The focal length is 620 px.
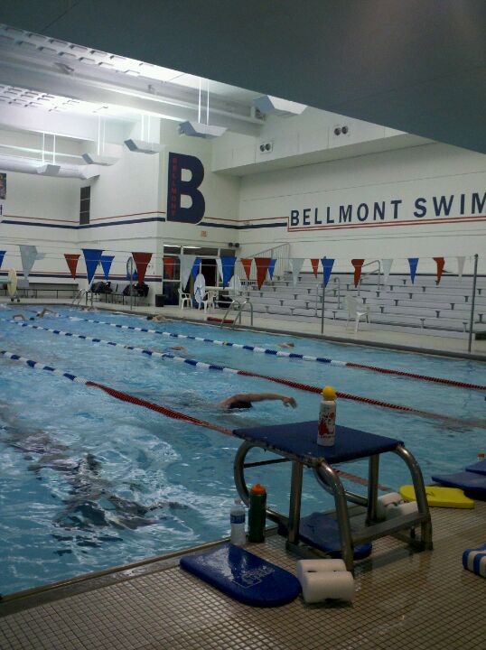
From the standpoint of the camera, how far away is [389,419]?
20.3 feet

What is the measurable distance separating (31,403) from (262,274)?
828cm

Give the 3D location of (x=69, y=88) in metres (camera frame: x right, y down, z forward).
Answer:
(-4.46, -6.06, 15.94)

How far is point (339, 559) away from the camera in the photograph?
253 cm

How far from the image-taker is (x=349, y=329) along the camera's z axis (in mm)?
13875

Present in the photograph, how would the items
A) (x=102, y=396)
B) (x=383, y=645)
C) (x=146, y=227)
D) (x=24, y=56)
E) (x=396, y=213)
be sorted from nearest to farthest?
(x=383, y=645) < (x=102, y=396) < (x=24, y=56) < (x=396, y=213) < (x=146, y=227)

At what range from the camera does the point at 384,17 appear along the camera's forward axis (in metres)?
4.61

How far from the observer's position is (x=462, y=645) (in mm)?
2064

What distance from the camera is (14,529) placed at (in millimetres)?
3402

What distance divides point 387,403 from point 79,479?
11.9ft

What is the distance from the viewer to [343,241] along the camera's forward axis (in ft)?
62.9

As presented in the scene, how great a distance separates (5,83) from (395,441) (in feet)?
50.0

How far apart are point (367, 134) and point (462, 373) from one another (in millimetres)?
9581

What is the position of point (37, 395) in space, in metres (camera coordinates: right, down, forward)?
(-2.25, 0.78, 6.79)

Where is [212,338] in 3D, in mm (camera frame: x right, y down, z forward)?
(-598, 277, 12273)

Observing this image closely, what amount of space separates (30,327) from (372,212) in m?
10.4

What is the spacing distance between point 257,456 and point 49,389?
3.22 m

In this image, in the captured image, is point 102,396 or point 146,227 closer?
point 102,396

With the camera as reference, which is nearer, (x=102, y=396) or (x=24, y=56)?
(x=102, y=396)

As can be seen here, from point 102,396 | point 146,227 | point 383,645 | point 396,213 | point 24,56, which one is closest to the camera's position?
point 383,645

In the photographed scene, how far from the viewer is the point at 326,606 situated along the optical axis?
2.33 meters

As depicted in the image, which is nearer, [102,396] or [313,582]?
[313,582]

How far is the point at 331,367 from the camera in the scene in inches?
359
